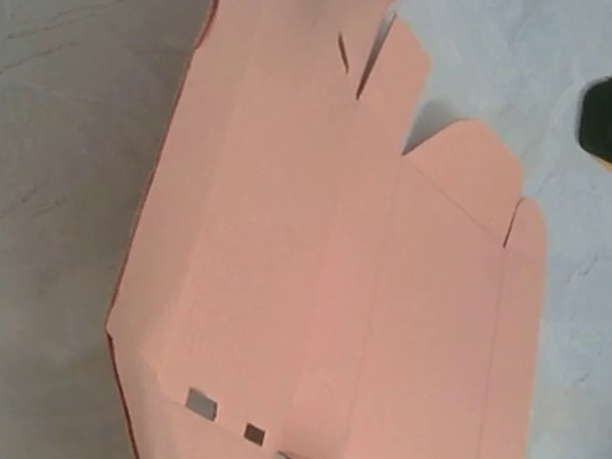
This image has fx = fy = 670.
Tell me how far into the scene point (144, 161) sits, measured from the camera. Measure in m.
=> 0.209 m
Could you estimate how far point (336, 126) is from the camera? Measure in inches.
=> 10.4 in
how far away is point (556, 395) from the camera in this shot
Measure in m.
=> 0.403 m
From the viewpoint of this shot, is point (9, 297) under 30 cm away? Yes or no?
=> Yes
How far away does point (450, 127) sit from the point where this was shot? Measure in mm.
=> 337 mm
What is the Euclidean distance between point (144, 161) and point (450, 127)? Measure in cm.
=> 17.9 cm
